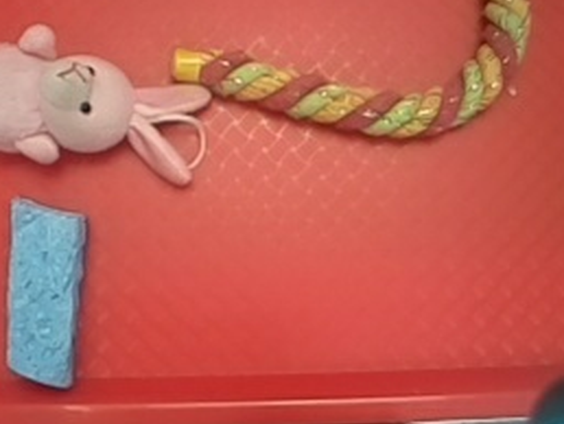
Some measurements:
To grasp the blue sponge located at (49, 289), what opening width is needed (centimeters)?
Approximately 2.9 centimeters.

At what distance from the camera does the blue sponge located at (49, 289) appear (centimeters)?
Roughly 28.2 centimeters.

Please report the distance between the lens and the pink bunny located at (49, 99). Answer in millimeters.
282 millimeters or so.

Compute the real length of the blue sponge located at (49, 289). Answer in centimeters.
I'd guess 6.9 centimeters.

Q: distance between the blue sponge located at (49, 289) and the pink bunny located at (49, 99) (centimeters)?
I'd say 7.5 centimeters.

